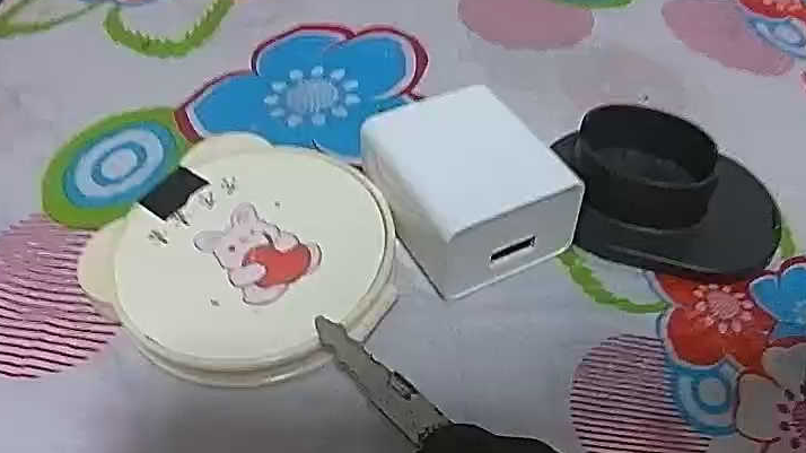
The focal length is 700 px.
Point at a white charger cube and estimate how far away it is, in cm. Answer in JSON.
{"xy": [483, 200], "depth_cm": 15.7}
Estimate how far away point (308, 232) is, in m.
0.171
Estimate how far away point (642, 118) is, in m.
0.185
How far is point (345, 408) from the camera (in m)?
0.149
